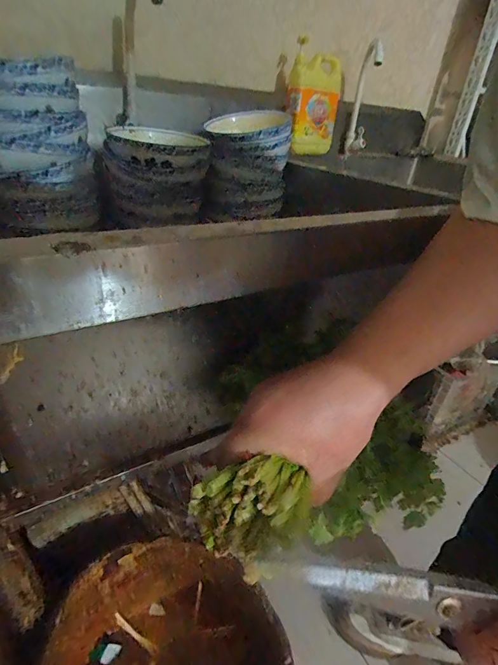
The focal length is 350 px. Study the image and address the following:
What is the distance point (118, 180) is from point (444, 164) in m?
1.202

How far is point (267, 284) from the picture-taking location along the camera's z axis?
0.307 meters

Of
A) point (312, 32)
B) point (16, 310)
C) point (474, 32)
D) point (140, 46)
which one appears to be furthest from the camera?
point (474, 32)

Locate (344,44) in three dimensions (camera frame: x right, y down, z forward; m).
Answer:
(0.281, -0.845, 1.044)

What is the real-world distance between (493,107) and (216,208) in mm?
583

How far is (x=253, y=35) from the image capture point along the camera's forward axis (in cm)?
98.1

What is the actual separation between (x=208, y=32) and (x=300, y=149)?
0.404 meters

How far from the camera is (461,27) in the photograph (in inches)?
46.84

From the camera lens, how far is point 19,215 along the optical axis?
57.7cm

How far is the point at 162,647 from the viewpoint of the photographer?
1.873 ft

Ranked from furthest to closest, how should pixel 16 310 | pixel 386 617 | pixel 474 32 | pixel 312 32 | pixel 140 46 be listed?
pixel 474 32
pixel 312 32
pixel 140 46
pixel 386 617
pixel 16 310

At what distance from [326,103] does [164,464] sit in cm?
102.8

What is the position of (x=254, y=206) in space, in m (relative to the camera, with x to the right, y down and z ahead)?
(0.012, -0.292, 0.821)

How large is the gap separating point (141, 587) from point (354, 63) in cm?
144.0

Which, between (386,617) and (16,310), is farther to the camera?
(386,617)

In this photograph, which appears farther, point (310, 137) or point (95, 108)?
point (310, 137)

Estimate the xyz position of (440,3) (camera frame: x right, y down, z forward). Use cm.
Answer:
(61.7, -105.8, 114.2)

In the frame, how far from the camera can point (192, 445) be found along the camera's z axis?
0.461 m

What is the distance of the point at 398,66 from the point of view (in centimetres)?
117.7

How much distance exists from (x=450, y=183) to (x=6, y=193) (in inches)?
54.97

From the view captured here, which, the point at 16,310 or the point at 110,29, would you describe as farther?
the point at 110,29

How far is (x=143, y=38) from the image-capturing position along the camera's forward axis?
2.498ft

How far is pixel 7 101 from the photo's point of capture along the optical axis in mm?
511
